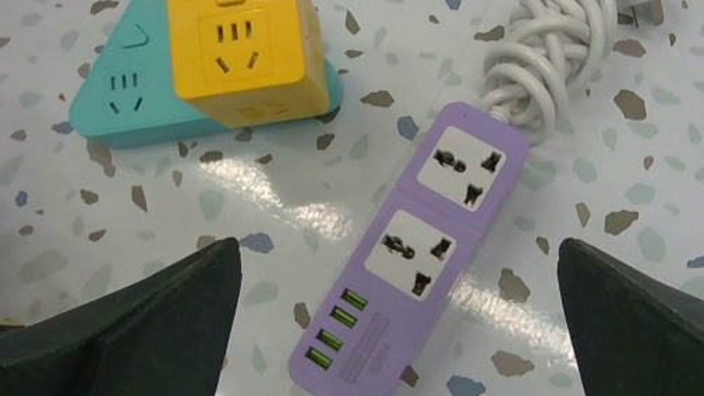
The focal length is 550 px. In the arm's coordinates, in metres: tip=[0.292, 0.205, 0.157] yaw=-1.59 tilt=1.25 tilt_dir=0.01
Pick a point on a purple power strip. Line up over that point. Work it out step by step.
Purple power strip: at (378, 317)
Where the gripper would land: (419, 312)
Error right in the picture ≈ -0.019 m
Error up in the picture ≈ -0.001 m
Picture right, in the arm's axes = (cos(yaw), sin(yaw)) = (cos(-1.59), sin(-1.59)) = (-0.019, -1.000)
Picture up, in the arm's axes = (-sin(yaw), cos(yaw)) = (1.000, -0.019)
Move = error right × picture right + error up × picture up = -0.019 × (-0.019, -1.000) + (-0.001) × (1.000, -0.019) = (-0.001, 0.019) m
New position = tip + move = (0.292, 0.205) + (-0.001, 0.019) = (0.291, 0.224) m
Distance to move = √((-0.001)² + 0.019²) = 0.019 m
Lined up before moving (within 0.02 m)? 0.019 < 0.02, so yes
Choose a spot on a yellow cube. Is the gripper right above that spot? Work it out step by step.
Yellow cube: at (244, 25)
Where the gripper would land: (419, 312)
Error right in the picture ≈ -0.071 m
Error up in the picture ≈ 0.115 m
Picture right, in the arm's axes = (cos(yaw), sin(yaw)) = (cos(-1.59), sin(-1.59)) = (-0.019, -1.000)
Picture up, in the arm's axes = (-sin(yaw), cos(yaw)) = (1.000, -0.019)
Move = error right × picture right + error up × picture up = -0.071 × (-0.019, -1.000) + 0.115 × (1.000, -0.019) = (0.116, 0.069) m
New position = tip + move = (0.292, 0.205) + (0.116, 0.069) = (0.408, 0.274) m
Distance to move = √(0.116² + 0.069²) = 0.135 m
Lined up (within 0.02 m)? 0.135 ≥ 0.02, so no
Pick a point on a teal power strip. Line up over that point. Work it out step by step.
Teal power strip: at (127, 105)
Where the gripper would land: (419, 312)
Error right in the picture ≈ -0.159 m
Error up in the picture ≈ 0.113 m
Picture right, in the arm's axes = (cos(yaw), sin(yaw)) = (cos(-1.59), sin(-1.59)) = (-0.019, -1.000)
Picture up, in the arm's axes = (-sin(yaw), cos(yaw)) = (1.000, -0.019)
Move = error right × picture right + error up × picture up = -0.159 × (-0.019, -1.000) + 0.113 × (1.000, -0.019) = (0.116, 0.157) m
New position = tip + move = (0.292, 0.205) + (0.116, 0.157) = (0.408, 0.362) m
Distance to move = √(0.116² + 0.157²) = 0.195 m
Lined up before moving (within 0.02 m)? 0.195 ≥ 0.02, so no
